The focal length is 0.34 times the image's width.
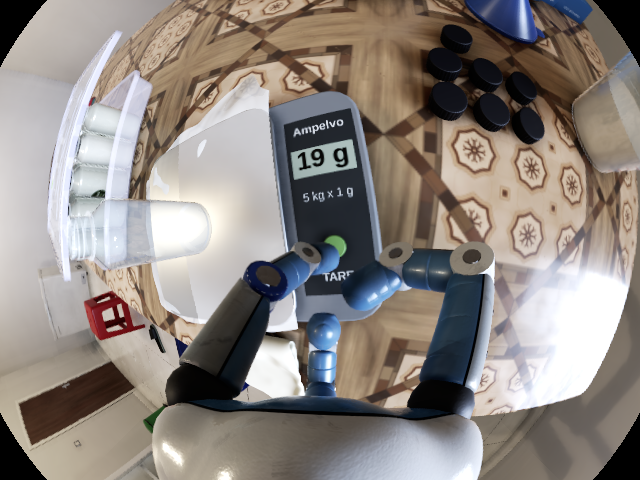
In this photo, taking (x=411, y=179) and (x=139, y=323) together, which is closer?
(x=411, y=179)

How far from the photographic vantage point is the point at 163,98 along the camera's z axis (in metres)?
0.251

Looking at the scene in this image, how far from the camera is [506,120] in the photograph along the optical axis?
0.407ft

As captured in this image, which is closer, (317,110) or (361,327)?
(317,110)

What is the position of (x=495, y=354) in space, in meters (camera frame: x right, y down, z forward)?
(0.185, 0.121, 0.156)

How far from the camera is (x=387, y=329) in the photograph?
187 millimetres

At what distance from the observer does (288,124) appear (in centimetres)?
17.2

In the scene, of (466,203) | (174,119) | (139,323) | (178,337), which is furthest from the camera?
(139,323)

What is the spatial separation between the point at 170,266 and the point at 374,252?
22.7 cm

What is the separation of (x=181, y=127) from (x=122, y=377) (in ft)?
12.280

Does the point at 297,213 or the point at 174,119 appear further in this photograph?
the point at 174,119

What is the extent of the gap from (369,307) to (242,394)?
147.7cm

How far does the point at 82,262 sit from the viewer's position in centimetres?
190.6

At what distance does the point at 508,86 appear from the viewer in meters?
0.124

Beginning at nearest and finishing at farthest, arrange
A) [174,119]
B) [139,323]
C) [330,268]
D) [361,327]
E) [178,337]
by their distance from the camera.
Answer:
[330,268] → [361,327] → [174,119] → [178,337] → [139,323]

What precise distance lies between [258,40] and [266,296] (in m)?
0.316

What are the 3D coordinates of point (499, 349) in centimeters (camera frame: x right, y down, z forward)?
(18.8, 11.5, 15.5)

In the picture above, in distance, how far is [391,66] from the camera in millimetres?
163

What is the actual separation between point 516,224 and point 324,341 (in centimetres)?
19.6

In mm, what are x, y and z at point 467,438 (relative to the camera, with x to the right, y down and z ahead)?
(30, 40, 24)

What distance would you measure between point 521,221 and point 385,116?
0.533 feet

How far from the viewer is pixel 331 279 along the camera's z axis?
0.173m

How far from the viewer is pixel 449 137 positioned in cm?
15.7
